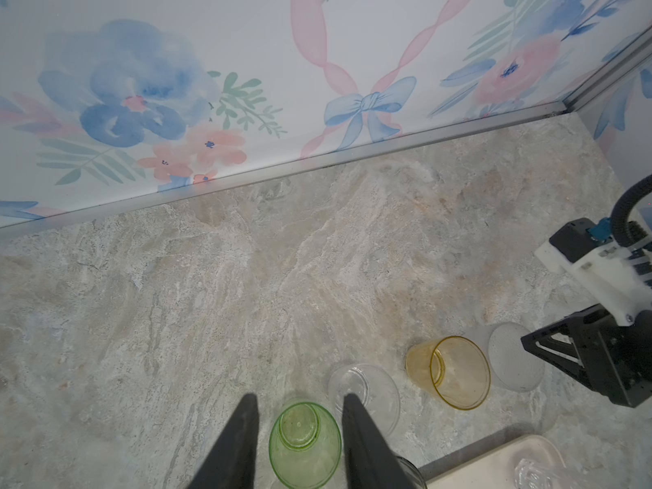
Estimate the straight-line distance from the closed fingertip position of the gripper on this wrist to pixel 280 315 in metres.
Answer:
0.287

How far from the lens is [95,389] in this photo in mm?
305

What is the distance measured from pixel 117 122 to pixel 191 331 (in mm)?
247

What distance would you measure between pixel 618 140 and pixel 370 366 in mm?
667

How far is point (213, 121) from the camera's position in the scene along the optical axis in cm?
33.6

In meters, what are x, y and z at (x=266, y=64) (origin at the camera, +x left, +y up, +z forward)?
(0.067, 0.186, 0.301)

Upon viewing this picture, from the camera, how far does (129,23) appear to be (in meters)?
0.220

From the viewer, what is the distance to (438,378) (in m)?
0.382

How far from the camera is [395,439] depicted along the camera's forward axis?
356 millimetres

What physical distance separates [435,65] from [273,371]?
1.480 feet

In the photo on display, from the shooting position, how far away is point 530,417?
0.398 m

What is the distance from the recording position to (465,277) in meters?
0.443

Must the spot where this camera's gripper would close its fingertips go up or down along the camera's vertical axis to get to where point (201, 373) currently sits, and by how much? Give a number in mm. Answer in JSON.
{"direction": "down", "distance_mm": 101}

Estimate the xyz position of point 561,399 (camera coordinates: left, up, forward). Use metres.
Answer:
(-0.332, -0.206, 0.415)

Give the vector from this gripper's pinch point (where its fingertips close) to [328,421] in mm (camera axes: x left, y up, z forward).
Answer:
(-9, -125, 196)

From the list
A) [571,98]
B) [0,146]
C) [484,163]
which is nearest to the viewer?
[0,146]

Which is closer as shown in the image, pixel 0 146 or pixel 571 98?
pixel 0 146

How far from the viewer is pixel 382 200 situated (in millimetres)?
455

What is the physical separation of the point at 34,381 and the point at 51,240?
0.547ft

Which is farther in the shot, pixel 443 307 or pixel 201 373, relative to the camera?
pixel 443 307

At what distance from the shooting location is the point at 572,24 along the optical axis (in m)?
0.435

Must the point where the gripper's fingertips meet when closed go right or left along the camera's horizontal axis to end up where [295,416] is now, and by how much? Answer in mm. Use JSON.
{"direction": "left", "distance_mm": 31}

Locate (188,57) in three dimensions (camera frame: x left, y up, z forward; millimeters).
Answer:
(136, 172, 262)

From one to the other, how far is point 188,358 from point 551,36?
2.209ft

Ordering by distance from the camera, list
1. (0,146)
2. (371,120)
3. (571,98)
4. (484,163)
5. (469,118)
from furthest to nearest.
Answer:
(571,98) → (469,118) → (484,163) → (371,120) → (0,146)

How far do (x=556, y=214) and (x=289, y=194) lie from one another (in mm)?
465

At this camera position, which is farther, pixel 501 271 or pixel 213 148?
pixel 501 271
